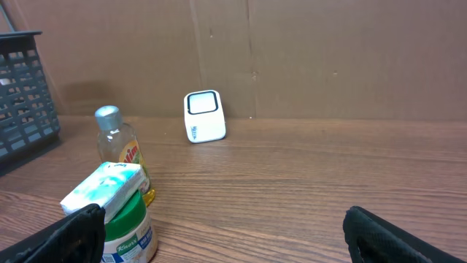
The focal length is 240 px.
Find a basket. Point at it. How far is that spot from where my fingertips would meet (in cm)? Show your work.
Where the fingertips would meet: at (230, 217), depth ≈ 9.5 cm
Basket: at (30, 126), depth ≈ 55.1 cm
Forward = object depth - fingertip depth = 55.1 - 9.5 = 45.6 cm
Right of the fingertips ≈ -47.2 cm
Down from the fingertips ≈ -4.4 cm
Distance = sqrt(forward^2 + right^2 + down^2) = sqrt(45.6^2 + (-47.2)^2 + (-4.4)^2) = 65.8 cm
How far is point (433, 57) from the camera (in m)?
0.467
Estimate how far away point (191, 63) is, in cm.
64.4
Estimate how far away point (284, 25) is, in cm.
52.8
